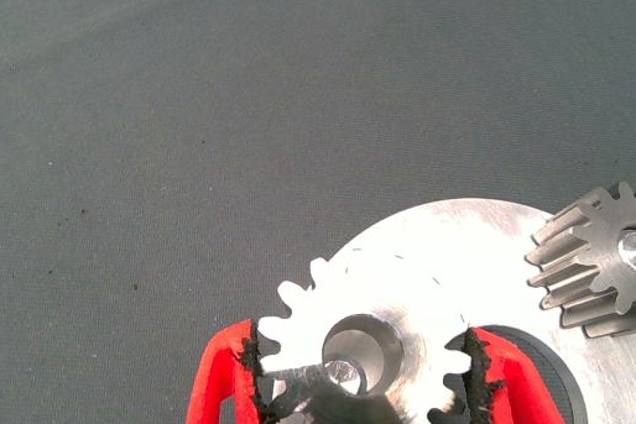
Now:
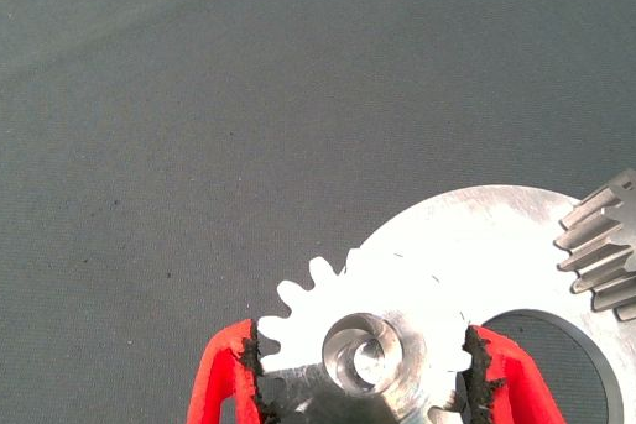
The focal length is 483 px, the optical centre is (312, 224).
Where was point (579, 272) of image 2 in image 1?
[549, 288]
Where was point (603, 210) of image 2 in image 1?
[571, 230]
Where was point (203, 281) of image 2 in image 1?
[171, 293]
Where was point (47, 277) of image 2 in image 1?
[11, 288]
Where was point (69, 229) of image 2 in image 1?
[35, 238]
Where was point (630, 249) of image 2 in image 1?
[597, 269]
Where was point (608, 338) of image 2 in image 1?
[575, 354]
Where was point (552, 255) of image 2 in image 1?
[523, 270]
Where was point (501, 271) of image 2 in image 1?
[471, 286]
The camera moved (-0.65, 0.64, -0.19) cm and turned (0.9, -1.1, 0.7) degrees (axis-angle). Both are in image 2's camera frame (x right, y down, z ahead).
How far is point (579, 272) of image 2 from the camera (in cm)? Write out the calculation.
In image 1: (549, 288)
Lens distortion: small
With the camera's turn undone = (549, 288) rotated by (-0.9, 1.1, -0.7) degrees = (562, 293)
Disparity in y = 293 - 272 = 21 px
Pixels from centre = 293 - 224 = 69 px
Depth = (focal length * move down - pixels from centre * move ahead) / disparity = (483 * 0.64 - 69 * (-0.19)) / 21 = (309.12 - (-13.11)) / 21 = 322.23 / 21 = 15.3 cm
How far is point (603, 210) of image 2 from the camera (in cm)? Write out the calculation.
In image 1: (571, 230)
Lens distortion: small
With the camera's turn undone = (571, 230) rotated by (-0.9, 1.1, -0.7) degrees = (583, 234)
Disparity in y = 234 - 210 = 24 px
Pixels from centre = 234 - 224 = 10 px
Depth = (focal length * move down - pixels from centre * move ahead) / disparity = (483 * 0.64 - 10 * (-0.19)) / 24 = (309.12 - (-1.9)) / 24 = 311.02 / 24 = 13.0 cm
